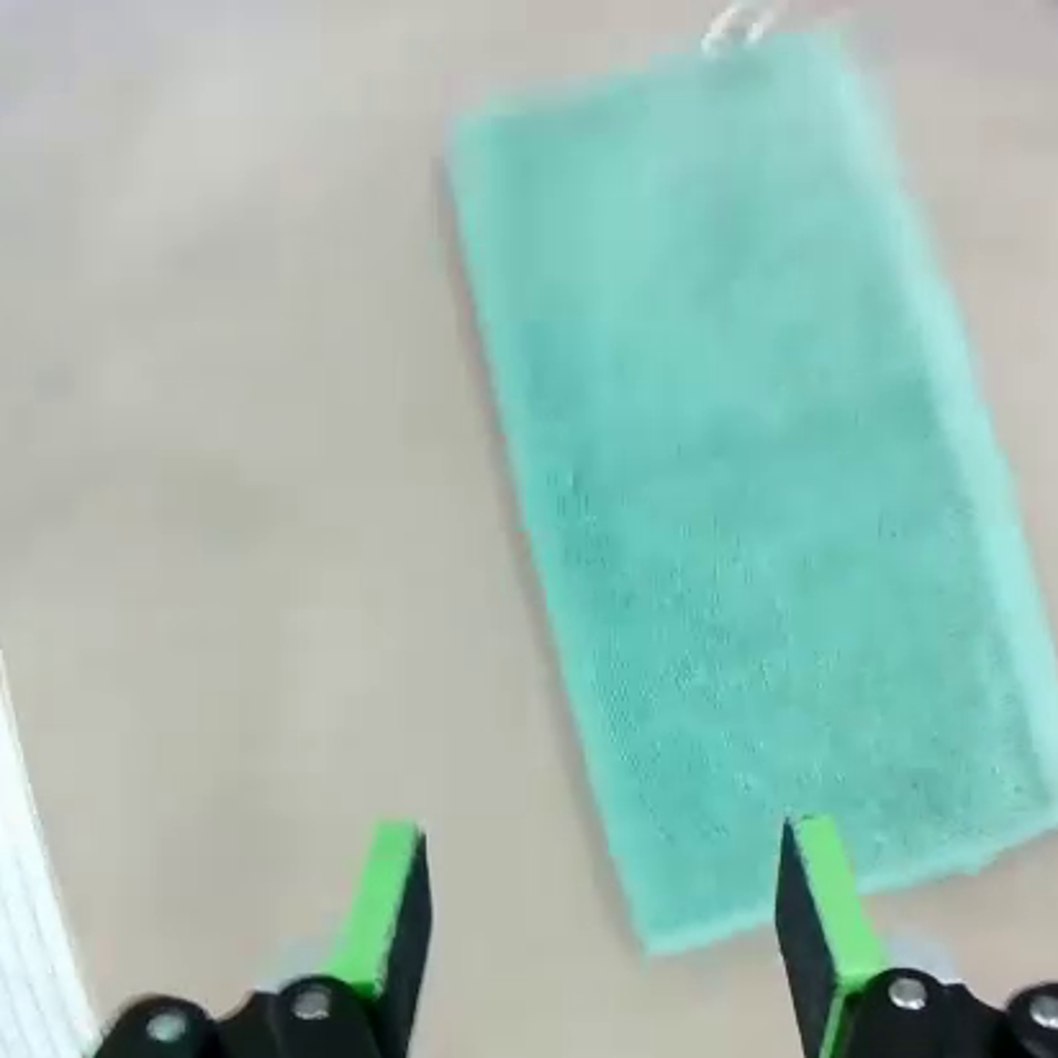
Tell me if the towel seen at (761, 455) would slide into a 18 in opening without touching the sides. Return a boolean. True
